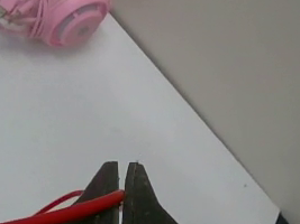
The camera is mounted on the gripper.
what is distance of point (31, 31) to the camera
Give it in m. Around 0.537 m.
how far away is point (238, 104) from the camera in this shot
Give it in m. It's 0.688 m away.
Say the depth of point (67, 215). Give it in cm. 9.4 cm or so.
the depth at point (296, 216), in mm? That's 792 mm.
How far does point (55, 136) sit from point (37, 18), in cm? Straight line: 15.3 cm.
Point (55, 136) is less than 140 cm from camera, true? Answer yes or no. yes
